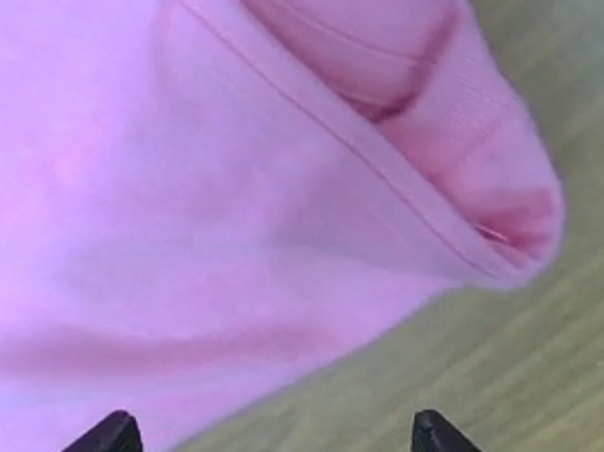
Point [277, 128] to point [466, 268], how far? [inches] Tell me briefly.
Close to 2 inches.
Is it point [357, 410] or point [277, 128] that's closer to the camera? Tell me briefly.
Should be point [277, 128].
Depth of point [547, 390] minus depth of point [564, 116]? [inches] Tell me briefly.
Just about 1 inch.
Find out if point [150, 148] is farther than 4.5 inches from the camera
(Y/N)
Y
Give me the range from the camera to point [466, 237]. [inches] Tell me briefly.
Depth: 7 inches.
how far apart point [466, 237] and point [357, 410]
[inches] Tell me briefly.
Around 2 inches, point to point.
